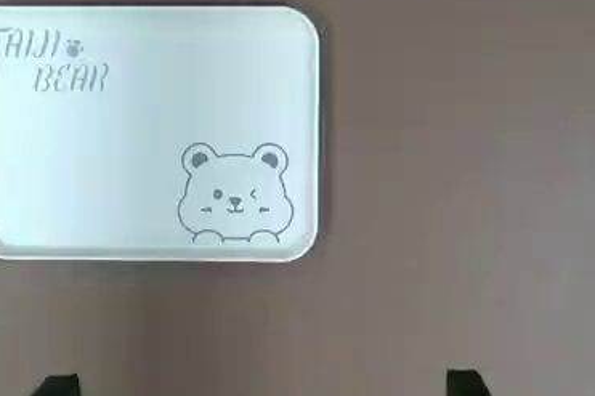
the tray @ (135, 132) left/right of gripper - left
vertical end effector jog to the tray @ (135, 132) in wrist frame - up by 3 cm
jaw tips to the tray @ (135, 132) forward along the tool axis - 39 cm
